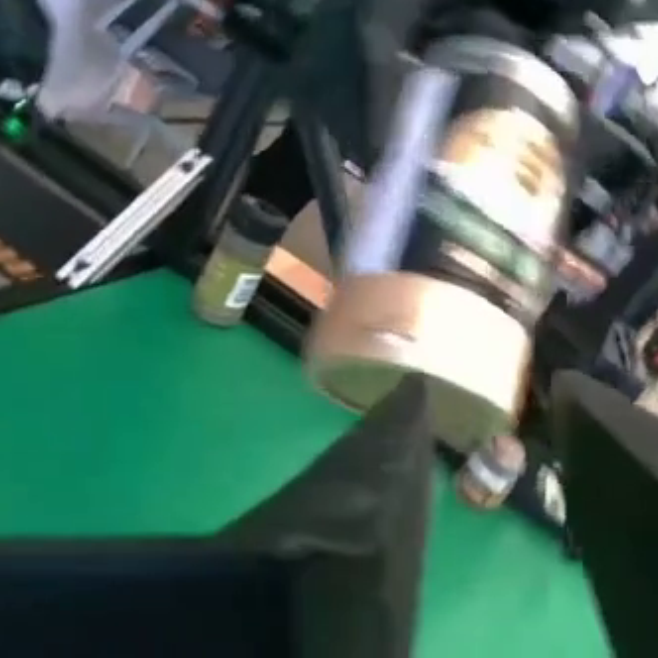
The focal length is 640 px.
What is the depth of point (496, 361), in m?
0.158
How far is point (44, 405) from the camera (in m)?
0.375
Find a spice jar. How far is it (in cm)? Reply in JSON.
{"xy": [228, 282], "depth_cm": 51.9}
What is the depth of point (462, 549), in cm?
47.0
